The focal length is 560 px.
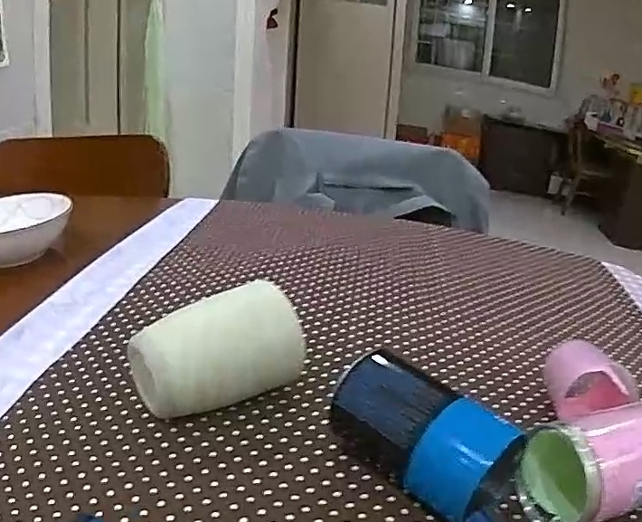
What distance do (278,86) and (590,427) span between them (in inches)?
126.25

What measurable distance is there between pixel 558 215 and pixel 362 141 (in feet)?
11.481

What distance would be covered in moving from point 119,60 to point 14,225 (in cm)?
183.2

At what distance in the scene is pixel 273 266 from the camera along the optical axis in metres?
0.623

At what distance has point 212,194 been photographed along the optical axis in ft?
8.287

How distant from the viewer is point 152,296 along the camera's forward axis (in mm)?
532

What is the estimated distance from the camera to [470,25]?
15.129 feet

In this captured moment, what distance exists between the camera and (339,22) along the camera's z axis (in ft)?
11.917

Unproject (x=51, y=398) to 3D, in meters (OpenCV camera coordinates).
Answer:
(-0.195, 0.094, 0.360)

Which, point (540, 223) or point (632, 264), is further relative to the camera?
point (540, 223)

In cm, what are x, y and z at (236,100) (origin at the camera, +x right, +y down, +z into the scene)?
(-35.8, -71.7, 237.7)

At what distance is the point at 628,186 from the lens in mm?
3479

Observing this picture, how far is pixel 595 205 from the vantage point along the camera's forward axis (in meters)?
4.275

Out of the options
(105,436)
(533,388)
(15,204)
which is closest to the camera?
(105,436)

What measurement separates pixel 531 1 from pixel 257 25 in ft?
10.786

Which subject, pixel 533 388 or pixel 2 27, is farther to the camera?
pixel 2 27

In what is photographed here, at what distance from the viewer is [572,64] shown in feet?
14.838
